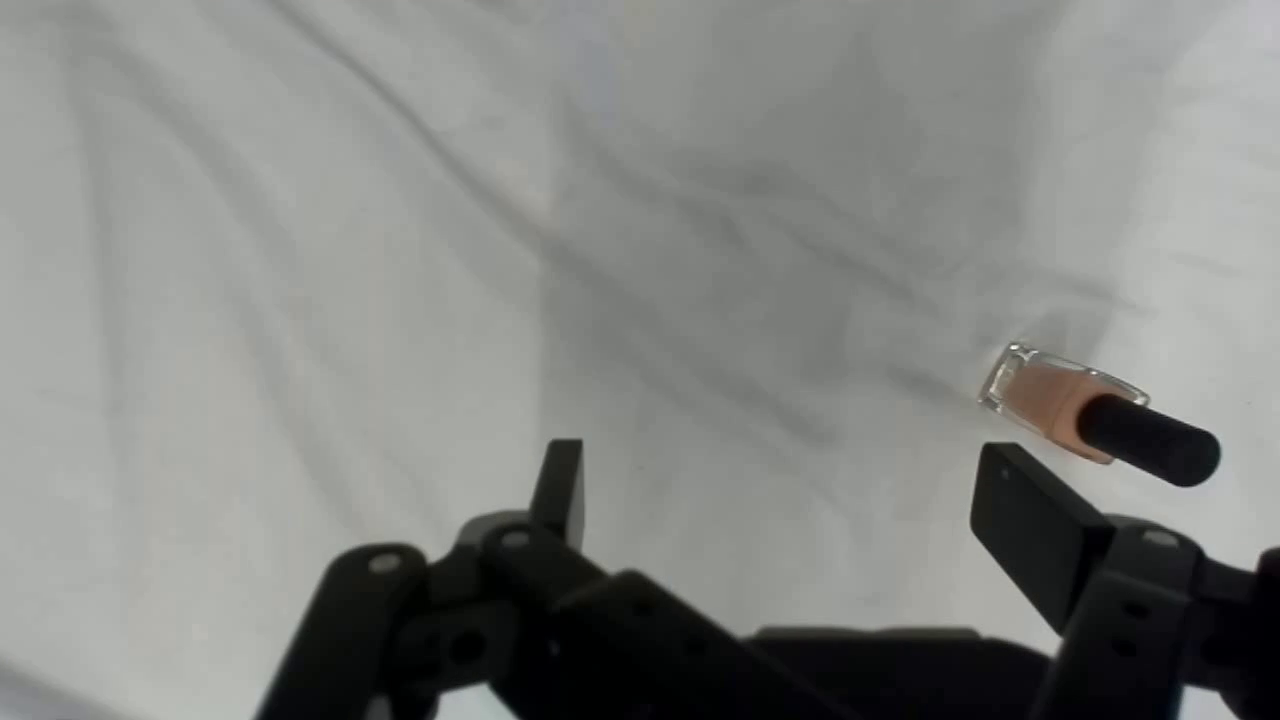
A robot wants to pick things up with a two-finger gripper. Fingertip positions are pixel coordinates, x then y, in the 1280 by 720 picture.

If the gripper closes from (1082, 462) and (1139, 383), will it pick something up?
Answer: Yes

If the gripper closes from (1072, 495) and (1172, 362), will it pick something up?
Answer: Yes

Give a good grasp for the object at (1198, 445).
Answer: [[1076, 476], [1142, 366]]

